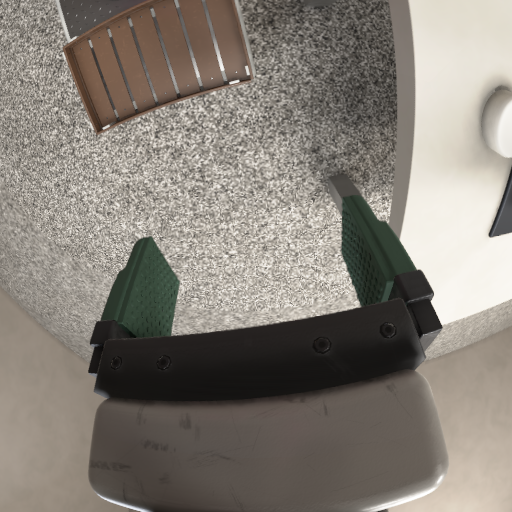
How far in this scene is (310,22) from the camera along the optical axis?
2.122ft

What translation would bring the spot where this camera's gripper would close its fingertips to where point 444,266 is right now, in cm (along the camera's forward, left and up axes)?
(31.5, -40.5, -2.9)

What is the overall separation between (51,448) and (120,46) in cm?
339.1

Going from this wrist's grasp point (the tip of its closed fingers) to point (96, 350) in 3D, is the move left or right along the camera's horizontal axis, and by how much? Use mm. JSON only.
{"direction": "left", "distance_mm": 57}

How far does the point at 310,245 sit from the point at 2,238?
7.173ft

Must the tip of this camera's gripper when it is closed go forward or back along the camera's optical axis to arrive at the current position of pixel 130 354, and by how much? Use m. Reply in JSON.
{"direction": "back", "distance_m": 0.063}

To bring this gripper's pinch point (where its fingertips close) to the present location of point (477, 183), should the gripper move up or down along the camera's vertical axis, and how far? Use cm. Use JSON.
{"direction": "up", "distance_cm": 11.6}

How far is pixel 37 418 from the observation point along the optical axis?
1.576 m

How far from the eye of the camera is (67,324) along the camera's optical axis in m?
1.995

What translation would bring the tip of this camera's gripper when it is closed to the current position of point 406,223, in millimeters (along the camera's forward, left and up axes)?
(237, -249, 47)

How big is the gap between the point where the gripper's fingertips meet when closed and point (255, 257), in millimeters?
1314

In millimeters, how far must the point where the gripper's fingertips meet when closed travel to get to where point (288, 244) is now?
1269

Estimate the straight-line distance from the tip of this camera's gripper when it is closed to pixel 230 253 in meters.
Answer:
1.295

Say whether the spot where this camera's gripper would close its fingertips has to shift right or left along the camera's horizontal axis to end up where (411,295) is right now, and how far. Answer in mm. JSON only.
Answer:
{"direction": "right", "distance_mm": 50}

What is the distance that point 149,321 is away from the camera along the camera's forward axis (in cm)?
10.5

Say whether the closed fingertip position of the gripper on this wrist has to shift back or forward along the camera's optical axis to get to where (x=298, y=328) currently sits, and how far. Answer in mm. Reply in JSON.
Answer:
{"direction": "back", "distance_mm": 67}

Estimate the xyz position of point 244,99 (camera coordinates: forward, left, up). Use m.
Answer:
(0.867, 0.044, 0.605)

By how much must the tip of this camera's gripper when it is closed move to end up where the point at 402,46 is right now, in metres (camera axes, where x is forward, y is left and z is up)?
(0.076, -0.186, 0.255)

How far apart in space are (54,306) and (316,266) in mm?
2236

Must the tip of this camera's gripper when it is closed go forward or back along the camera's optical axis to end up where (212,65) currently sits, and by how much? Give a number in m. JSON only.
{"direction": "forward", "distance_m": 0.440}
